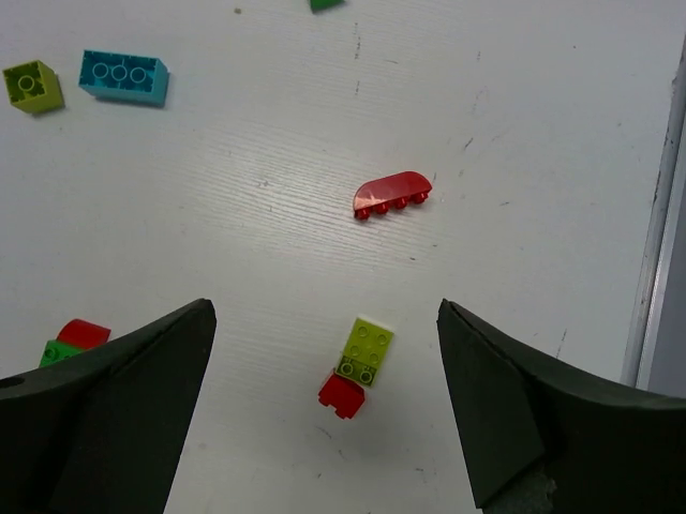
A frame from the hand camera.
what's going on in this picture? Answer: a gripper with two black fingers is over a scuffed white surface with a few colourful toy bricks scattered on it.
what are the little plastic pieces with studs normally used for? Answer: they're toy bricks that snap together to build things.
The spot at pixel (135, 486) — depth? (Unit: centimeters) Round it. Just the number. Answer: 10
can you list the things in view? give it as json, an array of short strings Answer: ["blue brick", "lime bricks", "red bricks", "green bricks", "white surface", "black gripper fingers"]
Work out how far the curved red brick @ (391, 192) is from the spot at pixel (610, 238). (Unit: centimeters) Round it. Just the number. Answer: 19
